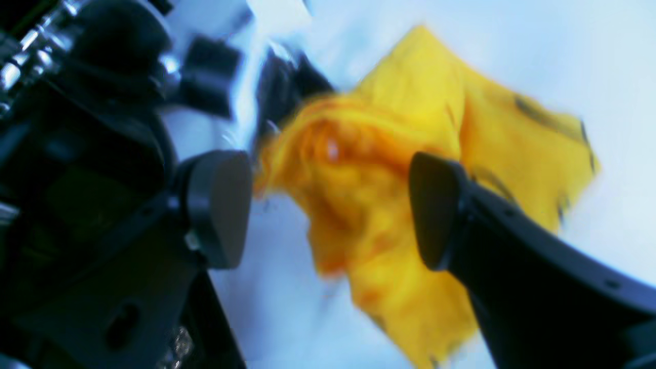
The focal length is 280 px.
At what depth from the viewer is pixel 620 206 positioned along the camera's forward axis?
0.593ft

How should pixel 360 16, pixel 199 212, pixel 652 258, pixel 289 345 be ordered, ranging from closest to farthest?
pixel 199 212 < pixel 652 258 < pixel 289 345 < pixel 360 16

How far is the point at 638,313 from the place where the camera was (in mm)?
41

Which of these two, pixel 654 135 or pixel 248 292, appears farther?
pixel 248 292

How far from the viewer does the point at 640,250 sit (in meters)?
0.170

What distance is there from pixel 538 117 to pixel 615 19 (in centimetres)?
10.8

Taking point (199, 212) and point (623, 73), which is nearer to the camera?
point (199, 212)

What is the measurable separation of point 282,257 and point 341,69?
0.687ft

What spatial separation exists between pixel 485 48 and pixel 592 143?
0.118 m

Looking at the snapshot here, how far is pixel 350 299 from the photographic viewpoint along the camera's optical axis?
229mm

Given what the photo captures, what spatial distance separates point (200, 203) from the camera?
0.072 metres

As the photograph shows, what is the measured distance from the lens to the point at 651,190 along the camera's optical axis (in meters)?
0.177

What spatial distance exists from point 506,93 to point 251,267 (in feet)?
0.896

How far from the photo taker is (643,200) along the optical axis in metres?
0.177

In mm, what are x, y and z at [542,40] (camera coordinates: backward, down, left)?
(-235, -122, -181)

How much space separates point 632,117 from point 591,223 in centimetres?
8.3

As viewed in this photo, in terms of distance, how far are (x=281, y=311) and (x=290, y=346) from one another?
0.094ft

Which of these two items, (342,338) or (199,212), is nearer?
(199,212)

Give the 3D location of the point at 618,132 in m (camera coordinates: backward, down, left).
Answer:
(-0.194, -0.037, -0.203)

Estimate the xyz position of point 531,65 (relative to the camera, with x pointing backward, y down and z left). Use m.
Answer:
(-0.231, -0.099, -0.168)

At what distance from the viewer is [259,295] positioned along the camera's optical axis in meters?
0.262

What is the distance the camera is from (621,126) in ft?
0.636

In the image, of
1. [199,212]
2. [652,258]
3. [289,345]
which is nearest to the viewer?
[199,212]
